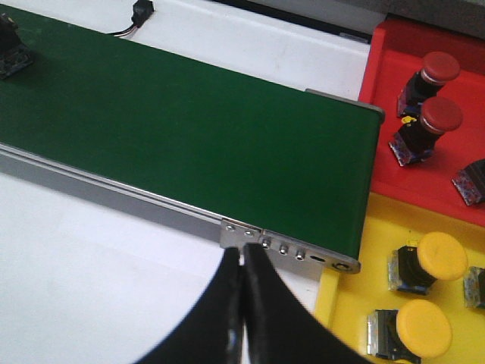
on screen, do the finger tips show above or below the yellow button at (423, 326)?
above
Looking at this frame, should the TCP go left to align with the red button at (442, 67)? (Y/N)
N
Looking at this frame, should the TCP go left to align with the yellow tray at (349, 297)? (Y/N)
N
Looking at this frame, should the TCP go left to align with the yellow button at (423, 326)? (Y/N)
N
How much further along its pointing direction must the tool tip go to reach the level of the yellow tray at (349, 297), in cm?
18.2 centimeters
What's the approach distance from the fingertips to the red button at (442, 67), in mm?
293 millimeters
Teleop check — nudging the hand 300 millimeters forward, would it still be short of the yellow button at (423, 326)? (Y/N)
N
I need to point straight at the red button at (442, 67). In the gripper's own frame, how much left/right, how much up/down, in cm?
19.7 centimeters to the right, then 3.7 centimeters up
